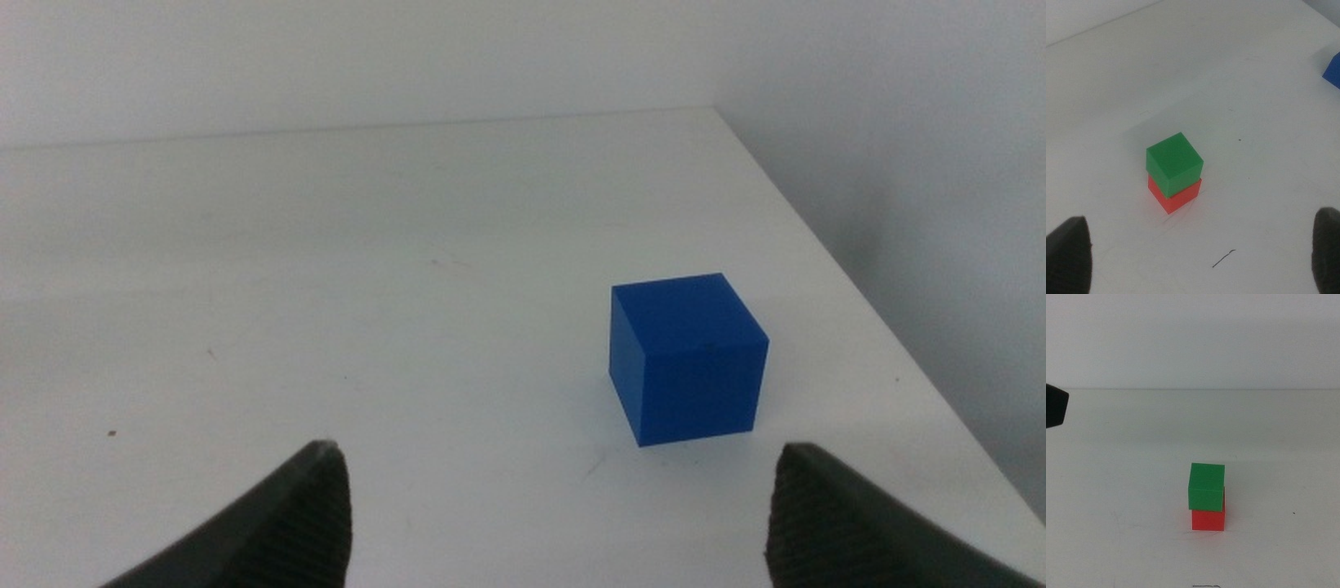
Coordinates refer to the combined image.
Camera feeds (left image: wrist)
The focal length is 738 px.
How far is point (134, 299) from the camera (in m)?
0.414
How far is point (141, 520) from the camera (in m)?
0.291
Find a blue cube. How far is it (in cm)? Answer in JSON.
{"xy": [690, 358], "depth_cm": 28.9}
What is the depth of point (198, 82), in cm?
59.4
